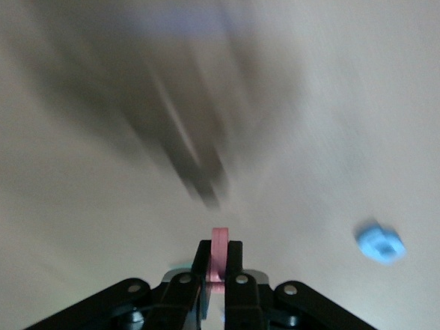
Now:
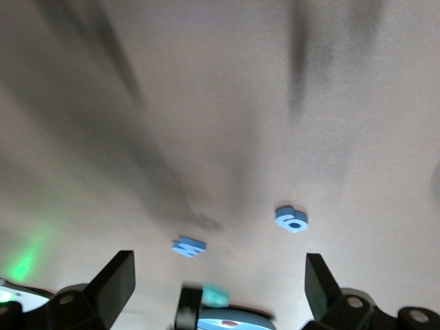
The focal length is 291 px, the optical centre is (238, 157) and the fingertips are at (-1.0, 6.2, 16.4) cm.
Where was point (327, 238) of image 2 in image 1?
[429, 268]
